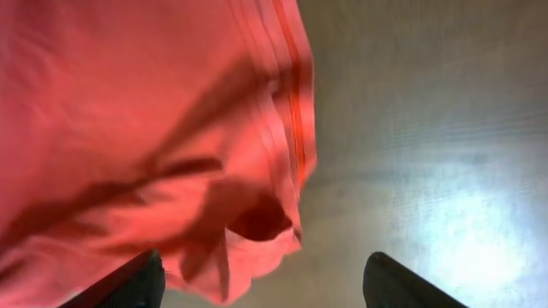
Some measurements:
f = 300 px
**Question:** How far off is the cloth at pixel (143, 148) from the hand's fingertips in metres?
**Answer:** 0.159 m

